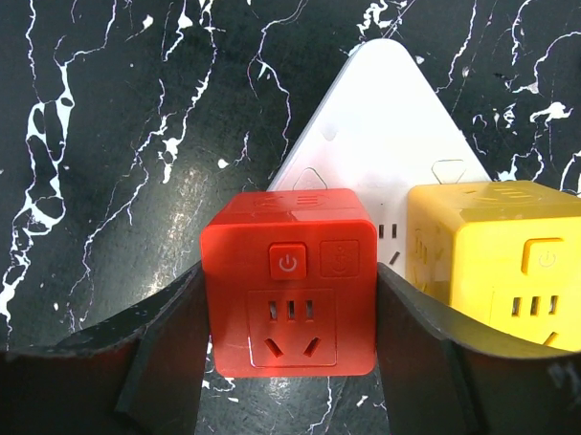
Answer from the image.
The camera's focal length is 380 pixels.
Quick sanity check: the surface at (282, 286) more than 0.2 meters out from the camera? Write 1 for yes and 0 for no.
0

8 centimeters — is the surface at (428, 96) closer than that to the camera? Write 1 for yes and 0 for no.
0

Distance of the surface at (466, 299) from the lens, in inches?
5.0 inches

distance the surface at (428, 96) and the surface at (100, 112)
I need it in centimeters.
17.9 centimeters

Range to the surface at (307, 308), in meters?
0.131 meters

